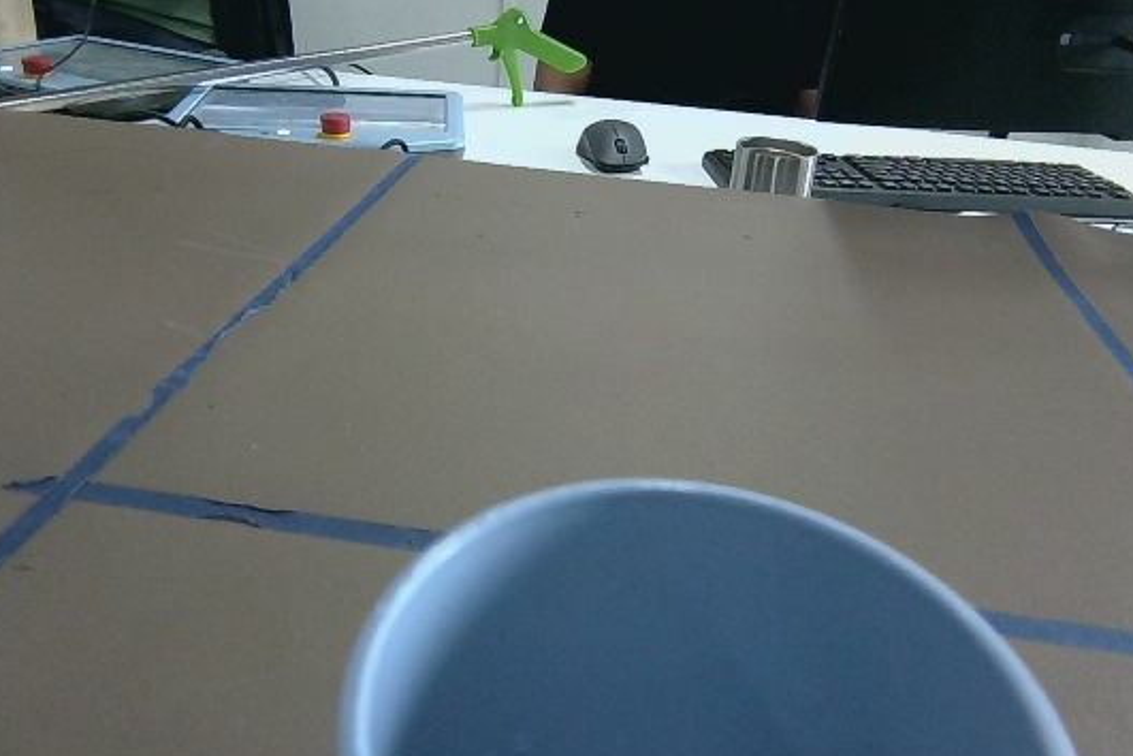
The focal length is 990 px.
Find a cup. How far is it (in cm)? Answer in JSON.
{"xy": [767, 165], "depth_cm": 68.9}
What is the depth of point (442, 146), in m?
0.975
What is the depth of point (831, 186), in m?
0.976
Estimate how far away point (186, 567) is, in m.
0.284
